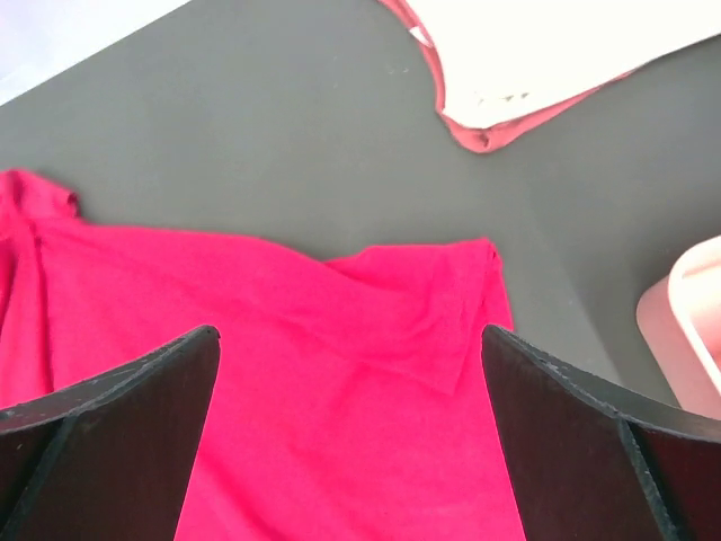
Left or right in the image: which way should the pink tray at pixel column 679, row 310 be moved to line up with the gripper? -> left
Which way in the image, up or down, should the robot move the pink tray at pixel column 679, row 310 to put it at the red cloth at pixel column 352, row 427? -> down
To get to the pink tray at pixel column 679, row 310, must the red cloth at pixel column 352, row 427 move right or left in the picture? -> right
